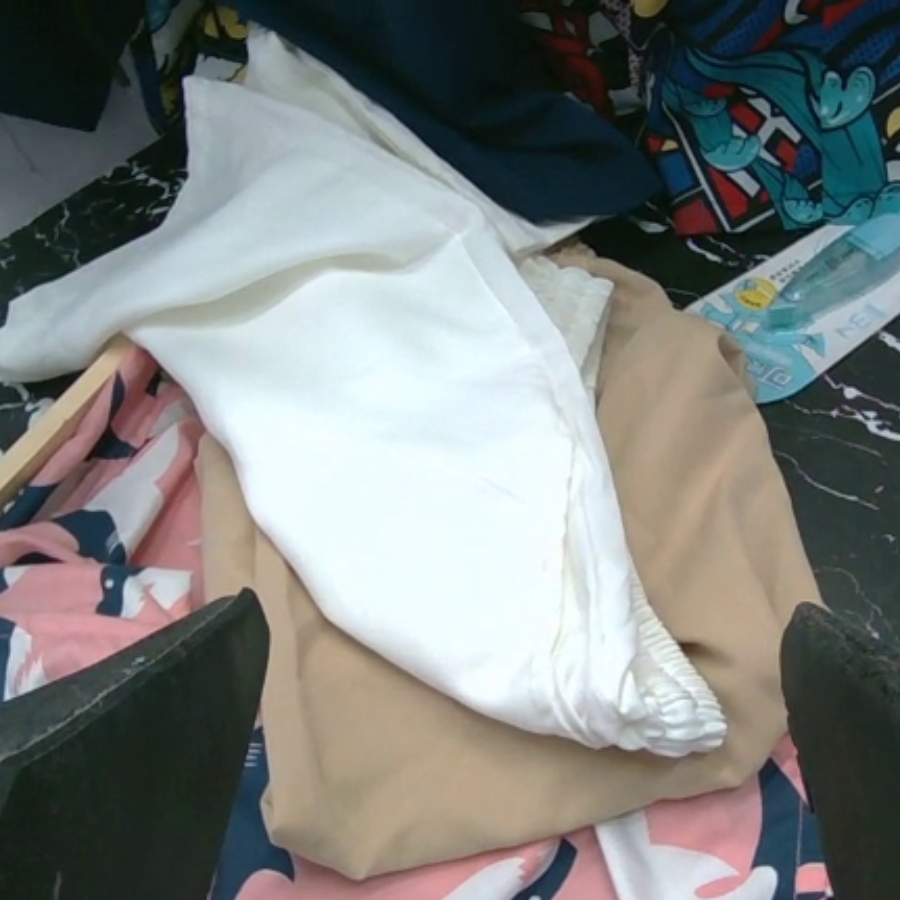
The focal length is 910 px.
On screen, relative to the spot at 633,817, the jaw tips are higher.
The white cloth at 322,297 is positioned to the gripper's left.
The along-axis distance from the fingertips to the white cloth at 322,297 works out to 26.8 cm.
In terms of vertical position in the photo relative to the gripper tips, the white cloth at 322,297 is further up.
